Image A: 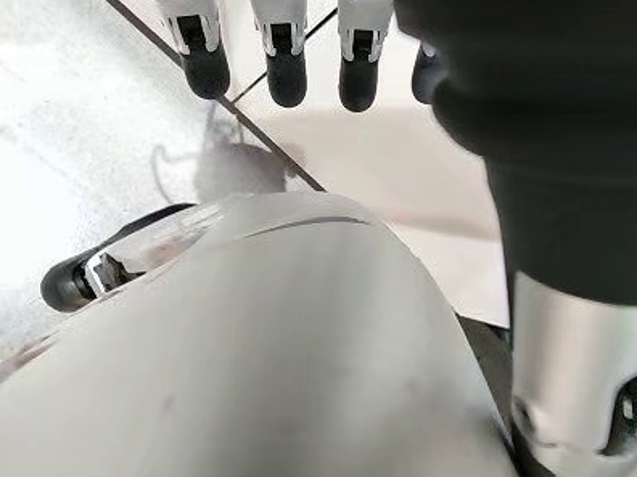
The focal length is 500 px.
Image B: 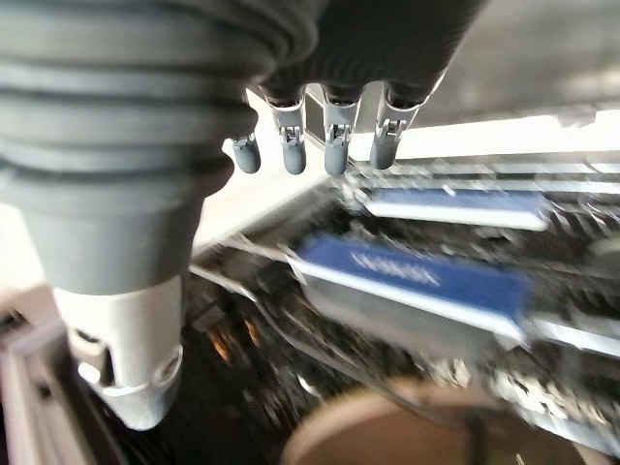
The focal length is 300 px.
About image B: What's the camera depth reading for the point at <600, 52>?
273 millimeters
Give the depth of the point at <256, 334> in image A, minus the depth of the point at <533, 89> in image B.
-218 millimeters
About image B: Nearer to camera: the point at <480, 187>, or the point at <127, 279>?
The point at <127, 279>
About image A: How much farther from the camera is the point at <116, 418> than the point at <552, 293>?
29 millimeters
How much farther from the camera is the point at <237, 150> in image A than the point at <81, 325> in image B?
576 millimeters
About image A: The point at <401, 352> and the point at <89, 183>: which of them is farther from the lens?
The point at <89, 183>
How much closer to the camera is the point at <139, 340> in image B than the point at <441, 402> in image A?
36 millimeters
